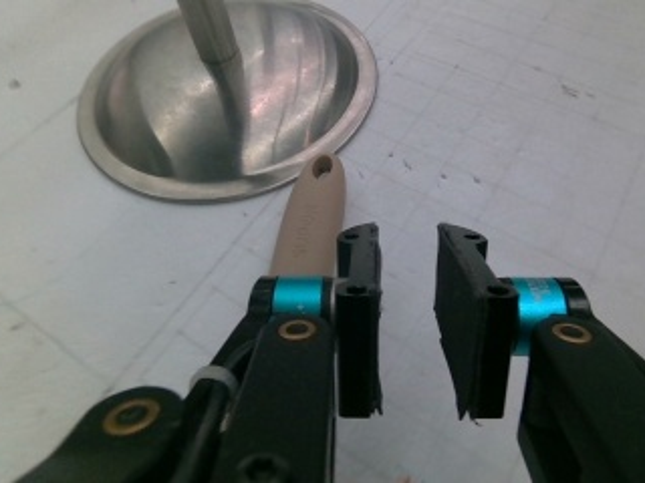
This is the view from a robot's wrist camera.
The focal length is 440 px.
**Estimate the distance that separates the point seen at 311,220 and the point at 140,91. Answer in mm. Format: JSON**
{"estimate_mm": 125}

**Estimate the distance between the camera and the point at 525,107. Answer in mm. Format: JSON**
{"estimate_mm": 199}

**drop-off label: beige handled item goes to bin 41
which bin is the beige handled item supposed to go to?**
it's supposed to go to bin 41.

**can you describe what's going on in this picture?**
a black gripper with bright blue parts is reaching over a white surface covered in faint lines and scuffs. near it there's a beige handle with a hole in its end, and behind that a shiny round metal object with a rod rising from it.

**is the camera less than 100 millimeters away from the point seen at 311,220
Format: JSON**
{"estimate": false}

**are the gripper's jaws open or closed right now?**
the jaws are open, with a clear gap between them.

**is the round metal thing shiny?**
yes, it's shiny

